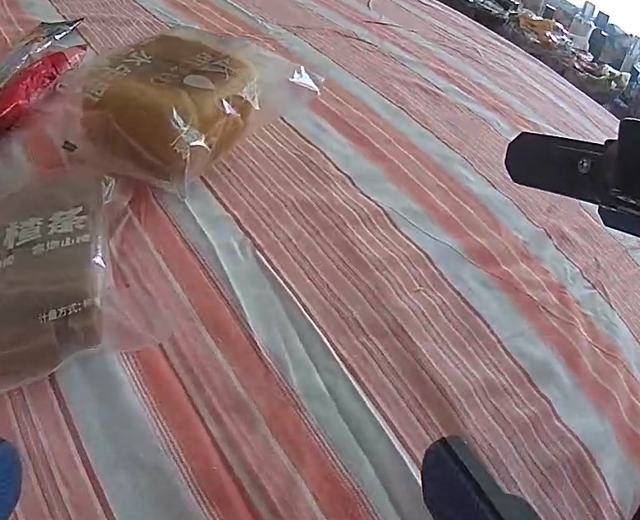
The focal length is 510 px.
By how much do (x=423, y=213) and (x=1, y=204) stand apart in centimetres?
22.3

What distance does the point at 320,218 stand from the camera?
0.261 meters

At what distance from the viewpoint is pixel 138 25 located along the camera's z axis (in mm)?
403

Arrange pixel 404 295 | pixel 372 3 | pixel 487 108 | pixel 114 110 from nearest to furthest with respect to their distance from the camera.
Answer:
pixel 114 110
pixel 404 295
pixel 487 108
pixel 372 3

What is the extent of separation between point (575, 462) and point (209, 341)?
0.172 m

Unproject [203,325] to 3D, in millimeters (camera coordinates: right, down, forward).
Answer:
(-46, 26, 196)

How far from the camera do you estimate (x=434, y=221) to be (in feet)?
0.945

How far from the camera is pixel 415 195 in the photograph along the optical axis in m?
0.302

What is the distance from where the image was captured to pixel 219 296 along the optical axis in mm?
209

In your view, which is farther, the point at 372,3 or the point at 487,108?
the point at 372,3

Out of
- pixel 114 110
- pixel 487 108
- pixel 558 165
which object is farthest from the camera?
pixel 487 108

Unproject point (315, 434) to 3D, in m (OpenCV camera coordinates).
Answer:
(0.000, 0.063, 0.176)

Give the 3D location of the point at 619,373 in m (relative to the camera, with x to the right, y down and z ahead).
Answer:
(0.171, 0.058, 0.243)

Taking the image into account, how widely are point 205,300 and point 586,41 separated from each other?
1027mm

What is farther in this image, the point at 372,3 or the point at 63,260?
the point at 372,3

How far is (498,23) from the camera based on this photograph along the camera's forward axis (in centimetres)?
88.7

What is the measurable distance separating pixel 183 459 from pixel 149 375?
36mm

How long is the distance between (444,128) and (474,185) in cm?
7.4

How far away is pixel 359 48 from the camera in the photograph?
18.35 inches

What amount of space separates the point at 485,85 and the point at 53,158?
16.73 inches

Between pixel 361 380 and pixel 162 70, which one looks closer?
pixel 361 380

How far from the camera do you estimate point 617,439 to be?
21.1 cm

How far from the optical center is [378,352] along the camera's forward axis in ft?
0.687
